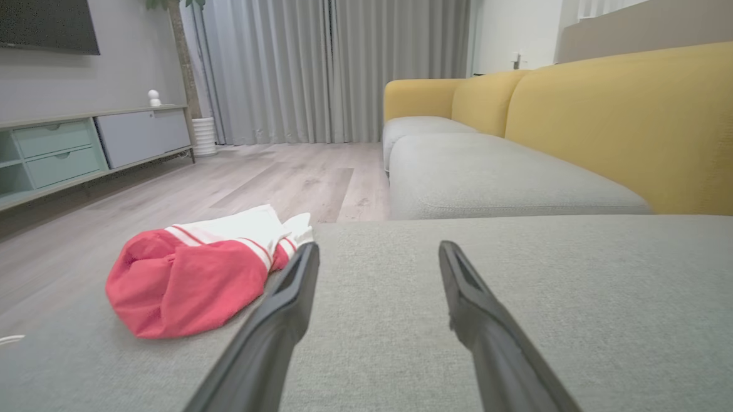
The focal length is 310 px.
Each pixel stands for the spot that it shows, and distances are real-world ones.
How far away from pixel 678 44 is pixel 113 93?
325.3 centimetres

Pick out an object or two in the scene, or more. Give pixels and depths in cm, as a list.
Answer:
- yellow backrest (634, 126): 76.2 cm
- cushion (540, 289): 27.8 cm
- crumpled garment (189, 282): 26.3 cm

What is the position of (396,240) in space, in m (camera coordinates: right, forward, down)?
(0.040, 0.399, 0.046)

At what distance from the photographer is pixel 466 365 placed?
0.681 ft

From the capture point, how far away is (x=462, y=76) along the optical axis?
3497 millimetres

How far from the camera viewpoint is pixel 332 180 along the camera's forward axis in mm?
2114

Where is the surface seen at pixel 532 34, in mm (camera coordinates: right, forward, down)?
(1049, 1932, -1086)

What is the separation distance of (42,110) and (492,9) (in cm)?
330.1

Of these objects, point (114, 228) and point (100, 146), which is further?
point (100, 146)

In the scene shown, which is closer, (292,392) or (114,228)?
(292,392)

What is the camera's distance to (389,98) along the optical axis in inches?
110.72

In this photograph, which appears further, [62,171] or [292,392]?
[62,171]

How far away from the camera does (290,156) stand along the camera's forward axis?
9.772ft

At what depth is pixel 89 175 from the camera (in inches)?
69.51

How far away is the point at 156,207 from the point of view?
171.2 cm

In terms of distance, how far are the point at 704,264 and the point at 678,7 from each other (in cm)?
117.5

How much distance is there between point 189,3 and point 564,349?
3.522 meters

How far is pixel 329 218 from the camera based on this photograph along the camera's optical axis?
1.473 metres
